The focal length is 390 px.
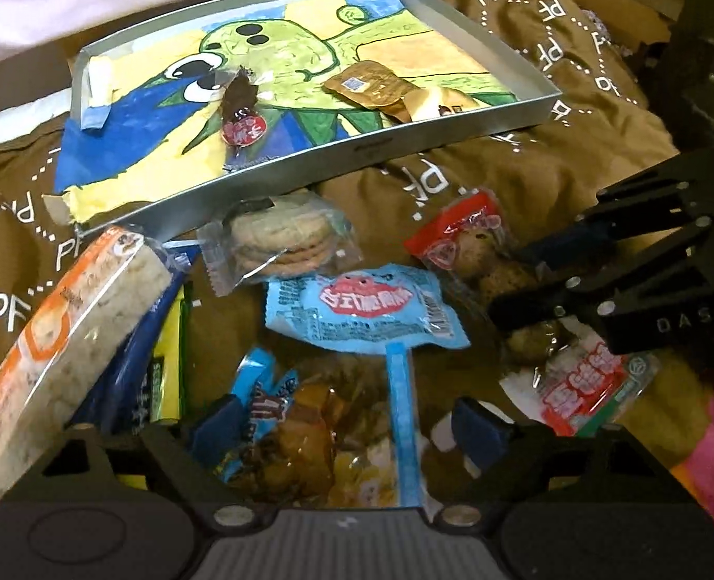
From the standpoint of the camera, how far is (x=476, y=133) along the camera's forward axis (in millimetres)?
255

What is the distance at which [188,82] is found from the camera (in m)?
0.265

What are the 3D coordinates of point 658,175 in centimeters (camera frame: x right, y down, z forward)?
(15.8, -6.2, 15.1)

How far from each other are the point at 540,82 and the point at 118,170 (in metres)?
0.333

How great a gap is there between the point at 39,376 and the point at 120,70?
0.990ft

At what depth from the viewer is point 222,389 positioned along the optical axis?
0.528 ft

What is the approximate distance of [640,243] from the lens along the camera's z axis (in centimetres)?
18.2

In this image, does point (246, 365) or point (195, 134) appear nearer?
point (246, 365)

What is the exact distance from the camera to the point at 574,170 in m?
0.242

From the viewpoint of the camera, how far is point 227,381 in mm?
163

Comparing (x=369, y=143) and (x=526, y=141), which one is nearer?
(x=369, y=143)

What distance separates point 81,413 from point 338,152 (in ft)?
0.607

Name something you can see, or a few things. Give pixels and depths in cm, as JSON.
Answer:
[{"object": "light-blue packet", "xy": [366, 307], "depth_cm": 17.9}, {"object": "red label", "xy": [244, 131], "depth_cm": 23.2}, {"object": "red-and-white packet", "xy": [585, 386], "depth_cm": 15.5}, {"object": "round-biscuit packet", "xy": [282, 245], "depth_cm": 17.8}, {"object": "silver tray", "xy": [360, 154], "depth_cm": 22.1}, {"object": "orange rice-cracker pack", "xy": [68, 343], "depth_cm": 11.8}]

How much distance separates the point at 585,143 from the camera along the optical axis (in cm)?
26.9

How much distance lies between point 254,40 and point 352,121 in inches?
6.11

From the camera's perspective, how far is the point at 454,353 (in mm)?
182

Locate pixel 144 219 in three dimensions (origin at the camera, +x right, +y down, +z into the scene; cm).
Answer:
(-10.6, -3.6, 17.1)

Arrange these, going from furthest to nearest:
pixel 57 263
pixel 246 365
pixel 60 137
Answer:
pixel 60 137 > pixel 57 263 > pixel 246 365
